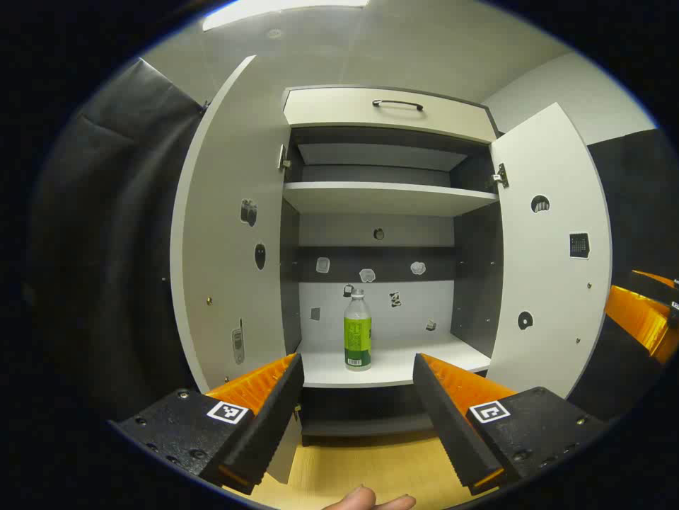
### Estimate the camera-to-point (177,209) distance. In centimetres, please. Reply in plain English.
The depth is 13.9 cm.

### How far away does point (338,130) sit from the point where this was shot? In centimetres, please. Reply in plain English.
40.9 cm.

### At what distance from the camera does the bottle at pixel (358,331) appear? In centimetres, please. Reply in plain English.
Approximately 43.5 cm.

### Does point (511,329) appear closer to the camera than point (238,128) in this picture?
no

